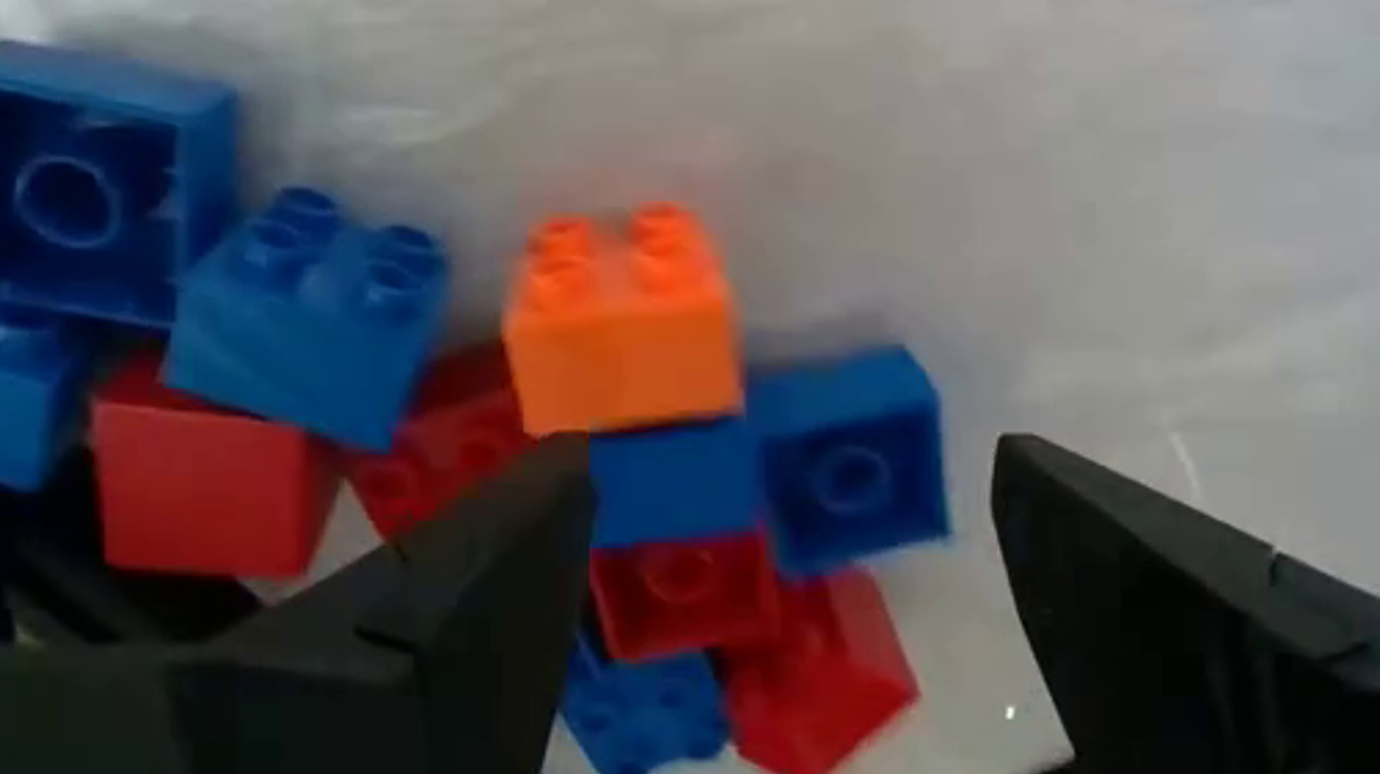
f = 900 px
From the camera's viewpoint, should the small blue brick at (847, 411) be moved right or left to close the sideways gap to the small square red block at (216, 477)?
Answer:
left
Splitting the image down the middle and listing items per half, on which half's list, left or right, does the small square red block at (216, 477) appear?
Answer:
left
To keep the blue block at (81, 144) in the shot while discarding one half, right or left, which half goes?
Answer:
right
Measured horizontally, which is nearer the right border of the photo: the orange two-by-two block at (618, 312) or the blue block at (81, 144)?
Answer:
the orange two-by-two block
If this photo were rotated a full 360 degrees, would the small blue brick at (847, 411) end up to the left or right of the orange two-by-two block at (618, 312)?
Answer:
right
